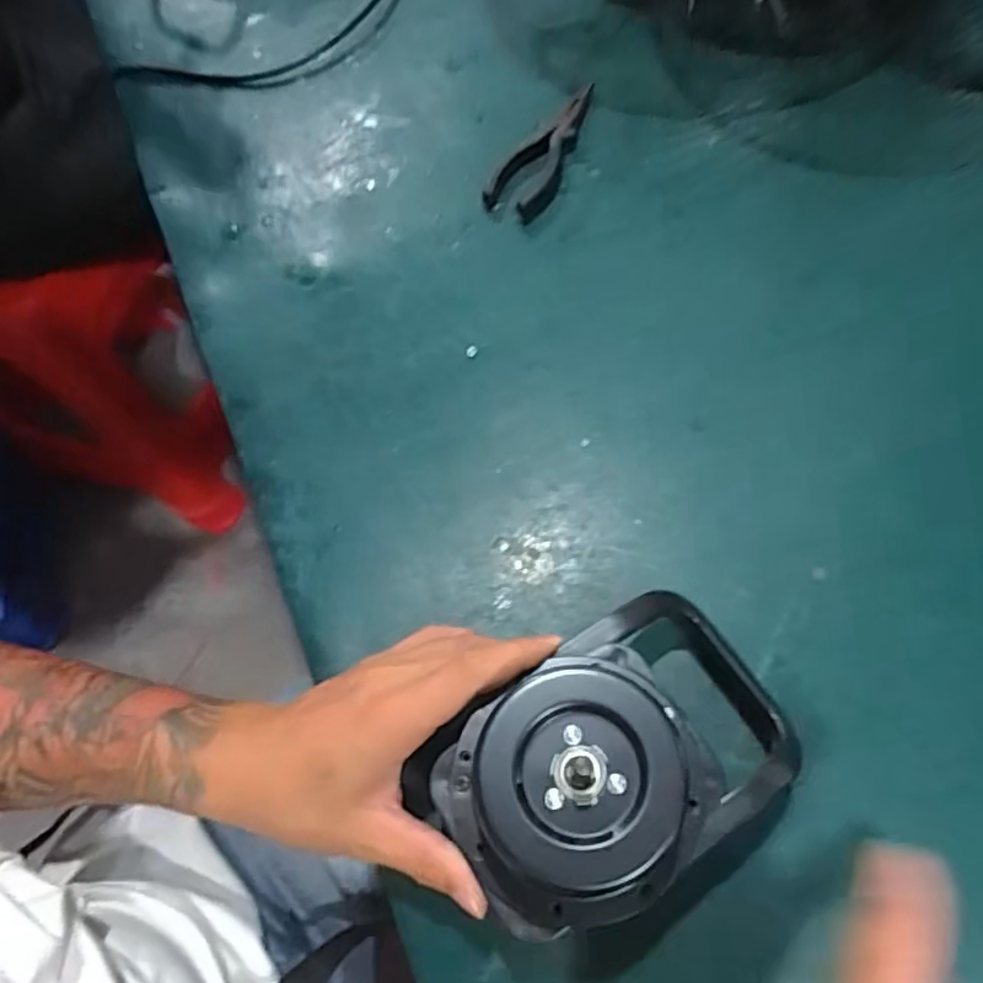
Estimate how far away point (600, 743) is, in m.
0.29
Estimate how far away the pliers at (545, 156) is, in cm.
56.8
